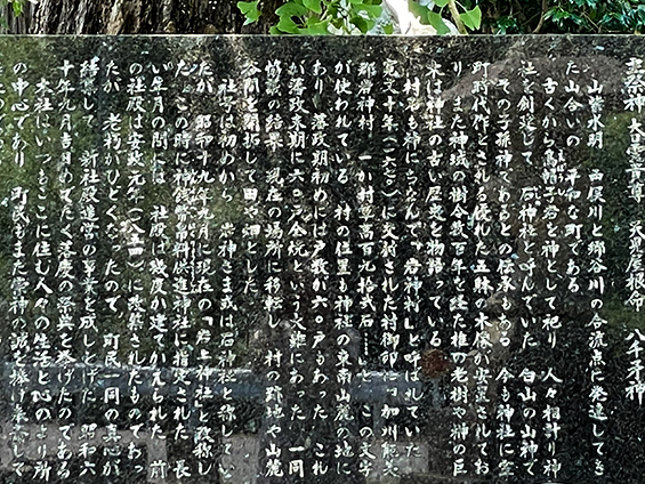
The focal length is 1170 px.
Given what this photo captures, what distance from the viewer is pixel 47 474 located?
312cm

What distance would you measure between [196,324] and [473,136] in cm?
90

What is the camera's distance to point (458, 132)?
3.16m

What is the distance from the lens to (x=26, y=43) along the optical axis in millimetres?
3166

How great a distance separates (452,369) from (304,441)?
441 millimetres

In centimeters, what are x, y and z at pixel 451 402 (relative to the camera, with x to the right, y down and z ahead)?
(34, 43, 314)

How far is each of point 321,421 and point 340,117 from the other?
2.69 ft

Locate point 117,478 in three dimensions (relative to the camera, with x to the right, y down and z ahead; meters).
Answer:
(-0.55, 0.63, 3.13)

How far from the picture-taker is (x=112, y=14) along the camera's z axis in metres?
3.77

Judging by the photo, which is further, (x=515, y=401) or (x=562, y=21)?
(x=562, y=21)

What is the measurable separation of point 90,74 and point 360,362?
3.47 feet

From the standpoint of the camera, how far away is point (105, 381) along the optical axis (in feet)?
10.3

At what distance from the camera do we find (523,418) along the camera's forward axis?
315 centimetres

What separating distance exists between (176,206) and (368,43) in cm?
68

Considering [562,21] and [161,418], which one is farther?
[562,21]

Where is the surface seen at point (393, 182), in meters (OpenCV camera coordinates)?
(0.19, -0.16, 3.16)

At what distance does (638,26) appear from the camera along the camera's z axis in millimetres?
8675

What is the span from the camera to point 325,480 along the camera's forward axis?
314cm

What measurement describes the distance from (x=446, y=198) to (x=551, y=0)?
6.32 meters

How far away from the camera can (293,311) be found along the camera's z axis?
10.3 ft

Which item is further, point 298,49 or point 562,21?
point 562,21
